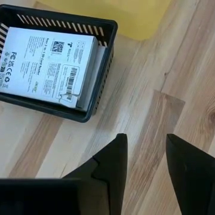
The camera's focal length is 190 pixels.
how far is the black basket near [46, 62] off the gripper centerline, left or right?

109 mm left or so.

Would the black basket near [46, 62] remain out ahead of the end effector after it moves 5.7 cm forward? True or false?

true

